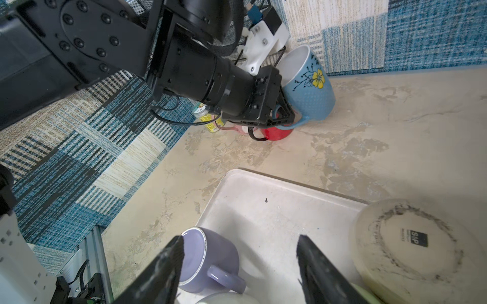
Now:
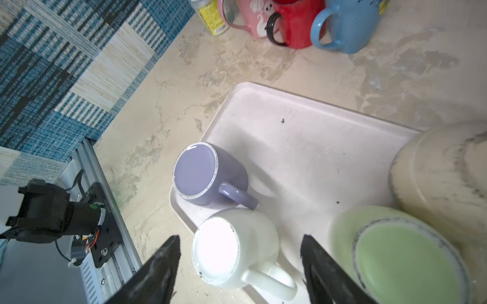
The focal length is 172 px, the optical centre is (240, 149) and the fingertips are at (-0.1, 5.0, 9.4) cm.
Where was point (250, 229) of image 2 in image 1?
out of view
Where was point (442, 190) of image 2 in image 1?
[374, 261]
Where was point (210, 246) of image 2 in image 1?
out of view
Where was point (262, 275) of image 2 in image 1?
out of view
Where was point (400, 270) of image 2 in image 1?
out of view
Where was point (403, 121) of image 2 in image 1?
[360, 195]
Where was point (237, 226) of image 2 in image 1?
out of view
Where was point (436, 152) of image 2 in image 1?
[364, 227]
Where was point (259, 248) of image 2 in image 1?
out of view
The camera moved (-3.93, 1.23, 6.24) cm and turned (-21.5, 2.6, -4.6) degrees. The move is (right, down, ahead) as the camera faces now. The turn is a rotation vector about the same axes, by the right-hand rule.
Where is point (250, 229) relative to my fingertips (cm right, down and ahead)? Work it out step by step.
Match in image 1: out of view, so can't triangulate
Depth ≈ 17.8 cm
Right of the camera ≈ 1.0 cm
Down from the camera ≈ 7.8 cm
Offset = (right, down, depth) − fingertips = (1.0, 7.8, 17.8) − (-0.1, 5.0, 9.4) = (1.1, 2.8, 8.4) cm
Is that point where the fingertips would close? no
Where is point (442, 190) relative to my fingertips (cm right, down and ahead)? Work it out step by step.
Match in image 1: (374, 261)
Lens distortion: small
Without the rotation = (374, 261) rotated by (21.5, -2.6, 4.6) degrees = (338, 190)
Parallax in x = 338 − 442 = -104 px
Pixels from centre = 338 − 240 = 98 px
Depth = (focal length × move right − pixels from centre × move ahead) ÷ parallax = (172 × (-3.93) − 98 × 6.24) ÷ (-104) = (-675.96 − 611.52) ÷ (-104) = -1287.48 ÷ (-104) = 12.4 cm
Right of the camera ≈ 14.7 cm
Down from the camera ≈ 2.7 cm
Offset = (right, down, depth) − fingertips = (14.7, 2.7, 12.4) − (-0.1, 5.0, 9.4) = (14.8, -2.3, 3.0) cm
Is that point where the fingertips would close? no
